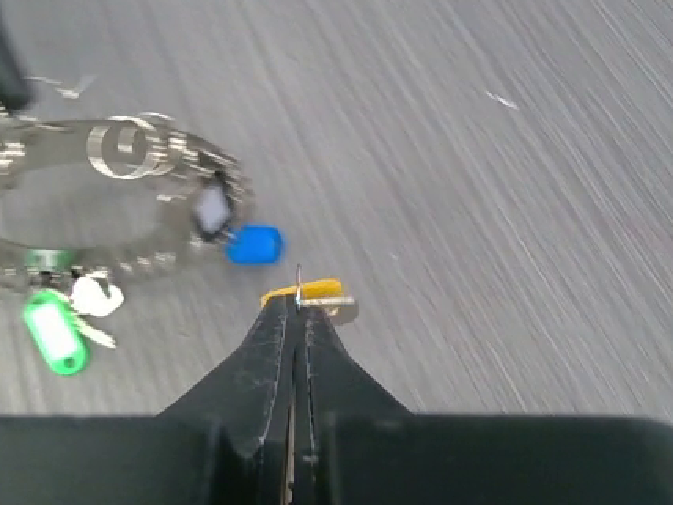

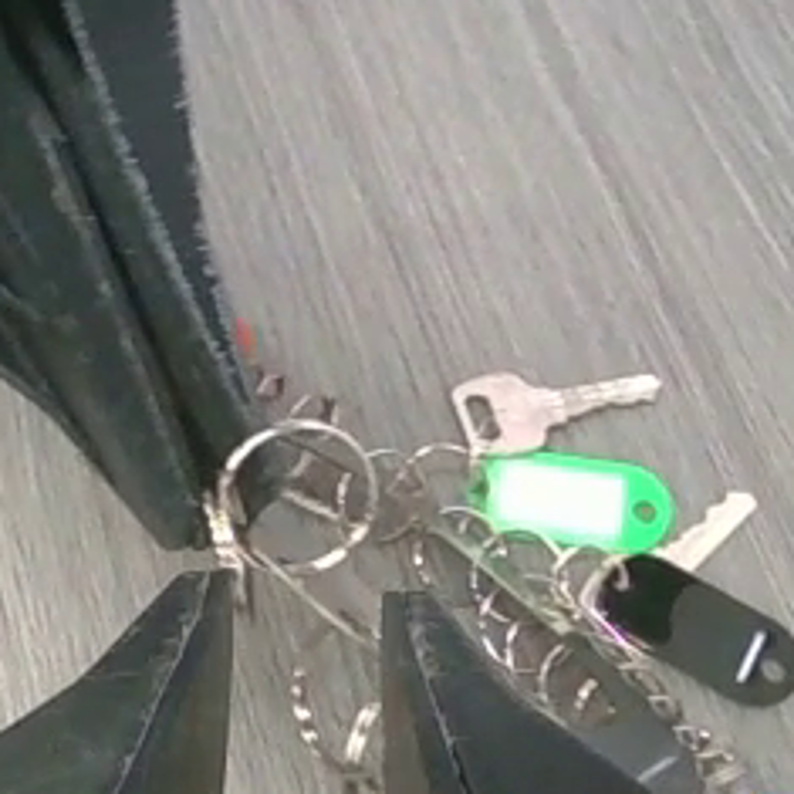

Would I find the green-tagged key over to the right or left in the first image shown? left
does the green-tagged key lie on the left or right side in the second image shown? right
